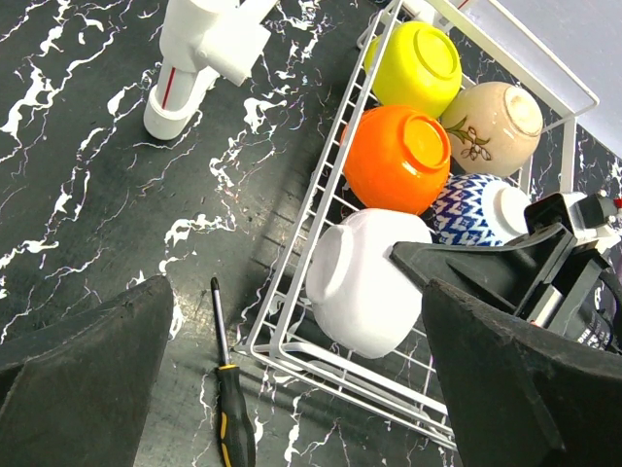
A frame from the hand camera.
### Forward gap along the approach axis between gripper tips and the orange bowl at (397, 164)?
20.0 centimeters.

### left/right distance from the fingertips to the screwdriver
Left 4.7 centimeters.

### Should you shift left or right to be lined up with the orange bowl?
Right.

